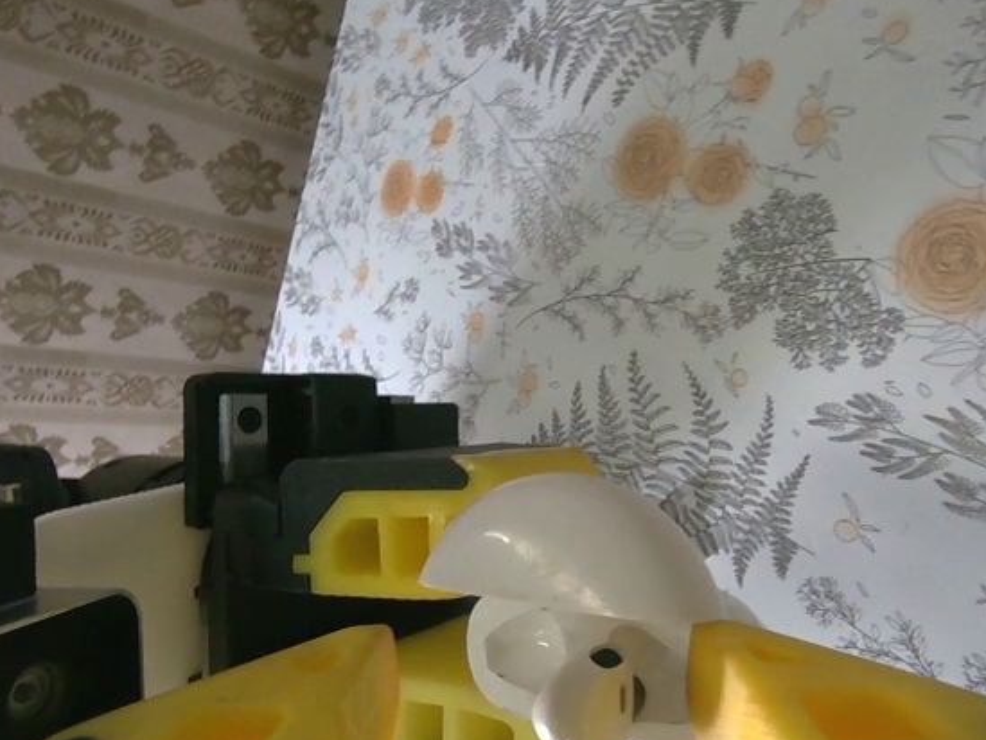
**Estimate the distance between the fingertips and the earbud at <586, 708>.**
About 9 millimetres straight-line.

